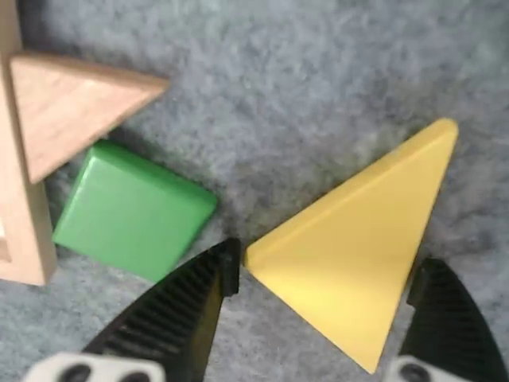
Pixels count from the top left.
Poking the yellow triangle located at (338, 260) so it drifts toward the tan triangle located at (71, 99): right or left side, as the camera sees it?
right

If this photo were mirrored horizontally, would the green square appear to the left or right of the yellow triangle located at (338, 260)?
right

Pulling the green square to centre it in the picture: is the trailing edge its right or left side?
left

